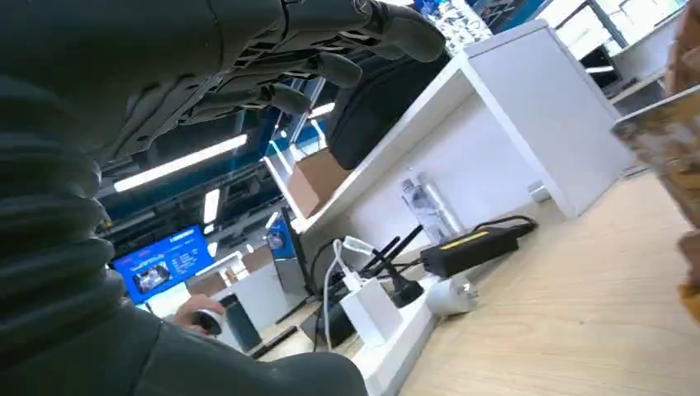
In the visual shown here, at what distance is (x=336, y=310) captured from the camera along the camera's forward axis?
56.3 centimetres

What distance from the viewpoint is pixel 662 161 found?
9.1 centimetres

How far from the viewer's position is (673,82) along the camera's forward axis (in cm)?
16.3

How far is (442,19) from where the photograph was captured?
543 mm
